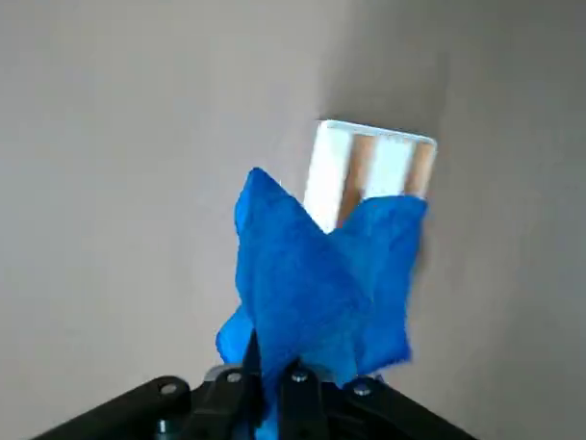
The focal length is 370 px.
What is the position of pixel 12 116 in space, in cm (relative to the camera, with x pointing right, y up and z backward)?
(-29.3, 10.7, -39.2)

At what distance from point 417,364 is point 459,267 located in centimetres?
11.8

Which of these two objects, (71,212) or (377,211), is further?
(71,212)

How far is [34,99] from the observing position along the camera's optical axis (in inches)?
15.05

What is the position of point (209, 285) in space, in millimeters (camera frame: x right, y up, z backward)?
(-91, -71, -407)

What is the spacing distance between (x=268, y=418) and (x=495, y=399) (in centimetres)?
37.6

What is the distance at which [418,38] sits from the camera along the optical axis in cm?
30.9

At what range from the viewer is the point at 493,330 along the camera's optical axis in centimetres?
36.9

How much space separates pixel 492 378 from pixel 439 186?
216mm

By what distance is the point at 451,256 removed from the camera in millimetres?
355

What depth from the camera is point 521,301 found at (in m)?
0.357

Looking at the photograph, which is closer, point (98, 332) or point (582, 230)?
point (582, 230)

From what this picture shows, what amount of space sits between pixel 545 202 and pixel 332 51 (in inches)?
9.11

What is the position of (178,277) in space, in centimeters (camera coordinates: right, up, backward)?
(-12.6, -6.4, -41.0)

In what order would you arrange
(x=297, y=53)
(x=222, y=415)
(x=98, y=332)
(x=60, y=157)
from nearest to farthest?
(x=222, y=415) < (x=297, y=53) < (x=60, y=157) < (x=98, y=332)

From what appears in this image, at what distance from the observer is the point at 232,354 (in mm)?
157

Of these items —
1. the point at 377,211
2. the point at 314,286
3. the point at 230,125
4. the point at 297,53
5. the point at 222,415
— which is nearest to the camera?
the point at 222,415

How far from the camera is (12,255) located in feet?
1.440

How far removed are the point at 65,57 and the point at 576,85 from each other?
45.9 centimetres

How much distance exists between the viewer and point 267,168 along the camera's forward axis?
359mm

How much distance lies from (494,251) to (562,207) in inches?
2.69

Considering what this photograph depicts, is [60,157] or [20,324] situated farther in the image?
[20,324]

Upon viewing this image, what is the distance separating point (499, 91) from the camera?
1.017ft
